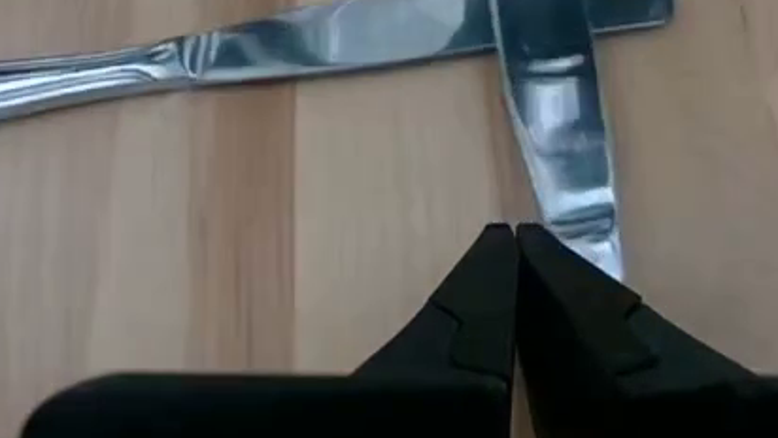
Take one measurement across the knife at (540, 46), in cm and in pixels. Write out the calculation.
Physical size ≈ 1.8 cm
Opposite edges: (499, 54), (592, 37)
Size in the image = √((592 − 499)² + (54 − 37)²) = 95 px
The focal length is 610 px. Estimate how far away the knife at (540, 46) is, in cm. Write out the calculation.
Distance = focal length × physical size ÷ size in the image = 610 × 1.8 ÷ 95 = 11.6 cm
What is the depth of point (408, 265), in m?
0.11
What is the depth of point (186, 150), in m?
0.13
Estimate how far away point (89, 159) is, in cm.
13.8
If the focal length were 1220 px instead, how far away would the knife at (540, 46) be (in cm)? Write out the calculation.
Distance = focal length × physical size ÷ size in the image = 1220 × 1.8 ÷ 95 = 23.1 cm
